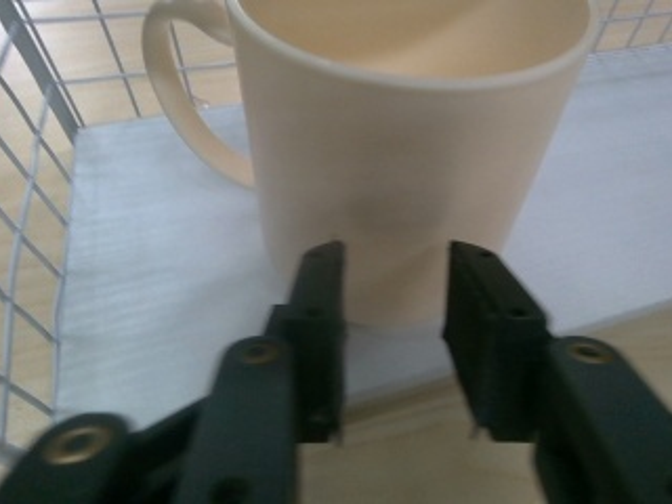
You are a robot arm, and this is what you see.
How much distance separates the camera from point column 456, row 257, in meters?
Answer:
It's 0.094 meters away.
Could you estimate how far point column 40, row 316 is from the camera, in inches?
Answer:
I'd estimate 6.6 inches.
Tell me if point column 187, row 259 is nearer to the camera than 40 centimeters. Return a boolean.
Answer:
true
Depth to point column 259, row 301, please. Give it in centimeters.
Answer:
It's 15.7 centimeters away.
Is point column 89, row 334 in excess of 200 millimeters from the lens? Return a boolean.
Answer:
false
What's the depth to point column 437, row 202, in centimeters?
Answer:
The camera is 9.7 centimeters from point column 437, row 202.
